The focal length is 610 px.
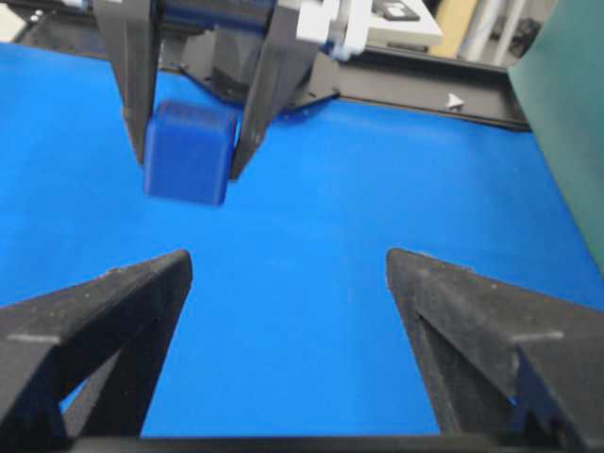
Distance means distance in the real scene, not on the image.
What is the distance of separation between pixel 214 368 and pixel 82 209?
205 millimetres

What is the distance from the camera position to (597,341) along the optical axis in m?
0.086

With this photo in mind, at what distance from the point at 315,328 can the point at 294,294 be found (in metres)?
0.038

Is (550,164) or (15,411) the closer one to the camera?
(15,411)

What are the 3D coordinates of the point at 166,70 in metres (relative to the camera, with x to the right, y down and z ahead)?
(-0.161, -0.202, 0.753)

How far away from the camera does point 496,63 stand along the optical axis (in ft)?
7.672

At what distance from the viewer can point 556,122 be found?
753 millimetres

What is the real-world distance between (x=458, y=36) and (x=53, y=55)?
2023 millimetres

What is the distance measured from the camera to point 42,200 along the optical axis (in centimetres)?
54.9

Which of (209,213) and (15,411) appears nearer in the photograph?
(15,411)

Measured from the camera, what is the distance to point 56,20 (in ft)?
2.690

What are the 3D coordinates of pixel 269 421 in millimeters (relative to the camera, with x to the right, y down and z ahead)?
(-20, 132, 432)

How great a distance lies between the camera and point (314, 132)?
71.1 centimetres

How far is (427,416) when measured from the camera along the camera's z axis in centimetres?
46.1

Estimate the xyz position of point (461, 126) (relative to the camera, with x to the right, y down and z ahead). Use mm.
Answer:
(208, -136, 777)

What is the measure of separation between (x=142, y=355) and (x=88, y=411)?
16 millimetres

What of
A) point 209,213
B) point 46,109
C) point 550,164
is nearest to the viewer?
point 209,213

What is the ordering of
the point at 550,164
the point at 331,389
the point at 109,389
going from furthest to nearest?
1. the point at 550,164
2. the point at 331,389
3. the point at 109,389

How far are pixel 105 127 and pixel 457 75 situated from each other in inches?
20.21

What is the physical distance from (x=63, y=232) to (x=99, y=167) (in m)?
0.099

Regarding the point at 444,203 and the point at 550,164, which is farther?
the point at 550,164

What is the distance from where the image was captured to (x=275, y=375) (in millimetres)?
461

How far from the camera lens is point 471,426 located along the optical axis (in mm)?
115
